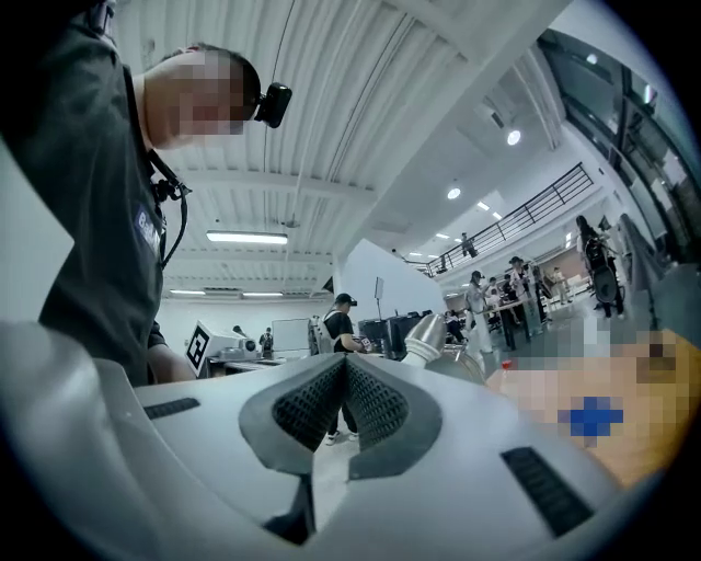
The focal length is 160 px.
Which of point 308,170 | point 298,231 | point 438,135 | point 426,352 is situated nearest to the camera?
point 426,352

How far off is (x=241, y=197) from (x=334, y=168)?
1.172 metres

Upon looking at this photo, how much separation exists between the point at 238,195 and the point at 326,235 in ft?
4.951

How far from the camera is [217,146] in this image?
1.034m

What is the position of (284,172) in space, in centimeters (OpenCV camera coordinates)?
(-70.4, -111.5, 154.1)

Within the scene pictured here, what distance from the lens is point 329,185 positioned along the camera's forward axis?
1763mm

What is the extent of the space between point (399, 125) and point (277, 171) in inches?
51.68

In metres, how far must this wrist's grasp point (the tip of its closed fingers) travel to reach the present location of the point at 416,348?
0.155

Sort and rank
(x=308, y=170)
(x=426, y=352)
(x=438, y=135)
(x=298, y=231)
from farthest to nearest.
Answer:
(x=298, y=231), (x=308, y=170), (x=438, y=135), (x=426, y=352)

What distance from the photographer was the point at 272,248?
2.874 metres

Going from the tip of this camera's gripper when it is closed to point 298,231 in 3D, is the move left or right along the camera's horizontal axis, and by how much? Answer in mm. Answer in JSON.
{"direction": "left", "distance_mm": 822}

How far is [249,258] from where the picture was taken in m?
2.831

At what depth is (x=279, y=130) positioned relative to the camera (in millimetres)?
1113

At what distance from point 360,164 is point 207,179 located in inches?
63.97

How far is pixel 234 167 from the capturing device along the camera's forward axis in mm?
1308

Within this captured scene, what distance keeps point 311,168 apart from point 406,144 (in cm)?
102.2

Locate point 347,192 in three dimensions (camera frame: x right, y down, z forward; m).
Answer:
(-0.025, -1.005, 1.854)

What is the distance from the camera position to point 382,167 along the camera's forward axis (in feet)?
5.543

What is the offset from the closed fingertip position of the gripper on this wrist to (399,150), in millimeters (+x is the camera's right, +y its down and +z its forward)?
(529, -1384, 1362)

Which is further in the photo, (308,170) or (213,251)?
(213,251)

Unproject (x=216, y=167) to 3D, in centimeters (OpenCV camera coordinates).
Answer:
(-135.9, -111.3, 122.7)

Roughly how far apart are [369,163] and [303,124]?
813 millimetres

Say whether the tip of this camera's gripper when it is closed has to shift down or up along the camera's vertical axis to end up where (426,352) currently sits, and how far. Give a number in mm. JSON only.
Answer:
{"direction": "down", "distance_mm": 52}

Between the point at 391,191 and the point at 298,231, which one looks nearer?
the point at 391,191

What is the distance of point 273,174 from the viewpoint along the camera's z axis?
4.940 ft

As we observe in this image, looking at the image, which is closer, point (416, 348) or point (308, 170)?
point (416, 348)

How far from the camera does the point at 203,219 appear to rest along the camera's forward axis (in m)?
1.799
